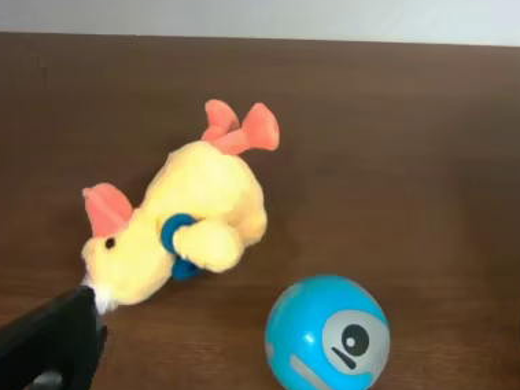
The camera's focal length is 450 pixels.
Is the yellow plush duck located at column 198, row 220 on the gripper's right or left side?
Left.

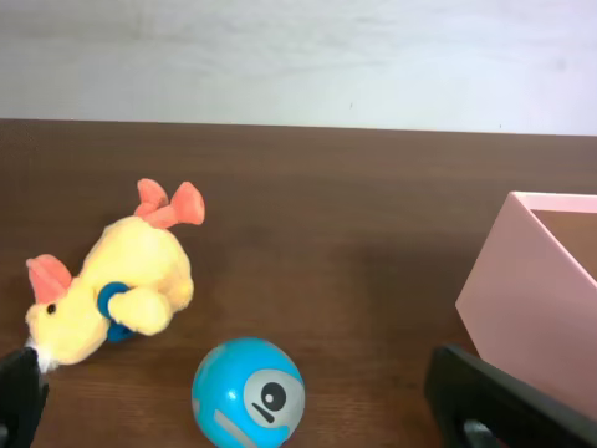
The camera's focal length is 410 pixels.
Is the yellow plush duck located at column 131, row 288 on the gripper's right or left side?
Left.

